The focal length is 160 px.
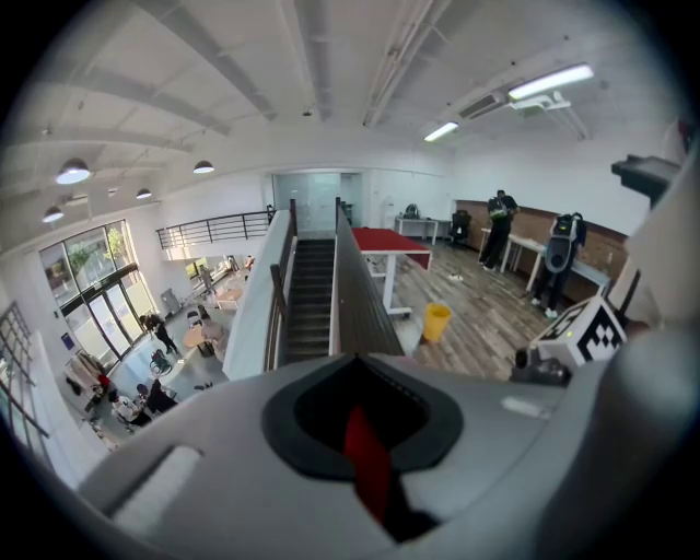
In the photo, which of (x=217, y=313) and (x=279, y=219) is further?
(x=217, y=313)

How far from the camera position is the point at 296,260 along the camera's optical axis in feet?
12.890

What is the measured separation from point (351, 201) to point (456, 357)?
18.825 ft

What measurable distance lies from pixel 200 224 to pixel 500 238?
7.365m

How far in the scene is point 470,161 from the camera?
316.1cm

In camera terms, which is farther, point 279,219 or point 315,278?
point 315,278

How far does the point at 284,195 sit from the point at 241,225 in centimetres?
177.2

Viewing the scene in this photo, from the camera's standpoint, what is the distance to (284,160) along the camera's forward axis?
11.780 feet

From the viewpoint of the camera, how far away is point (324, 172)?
4557 mm

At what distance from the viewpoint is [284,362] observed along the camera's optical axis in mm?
2614

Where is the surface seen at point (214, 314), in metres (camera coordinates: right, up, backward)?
(-4.653, -1.336, -4.627)

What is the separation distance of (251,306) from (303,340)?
1294 millimetres

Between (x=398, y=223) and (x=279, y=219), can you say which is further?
(x=398, y=223)

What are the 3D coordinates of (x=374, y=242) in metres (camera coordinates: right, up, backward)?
(0.200, 0.280, -1.354)

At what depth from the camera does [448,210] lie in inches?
173.24

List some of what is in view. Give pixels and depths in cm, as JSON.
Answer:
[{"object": "staircase", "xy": [308, 301], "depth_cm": 343.0}]

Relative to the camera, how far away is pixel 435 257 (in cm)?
307.4

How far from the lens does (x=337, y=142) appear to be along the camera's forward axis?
3.582 m
